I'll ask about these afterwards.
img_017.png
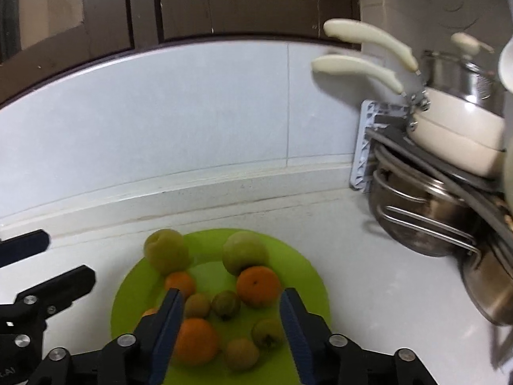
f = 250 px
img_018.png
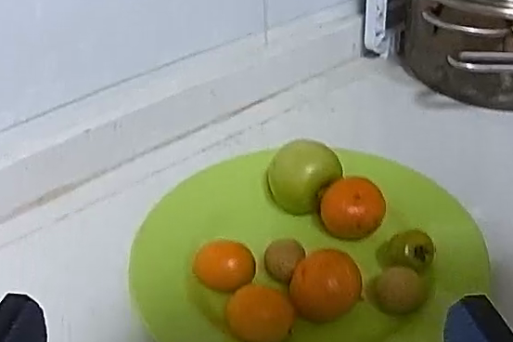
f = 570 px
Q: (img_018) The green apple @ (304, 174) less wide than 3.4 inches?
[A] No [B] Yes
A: B
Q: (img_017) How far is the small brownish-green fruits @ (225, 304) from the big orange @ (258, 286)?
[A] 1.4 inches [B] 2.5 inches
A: A
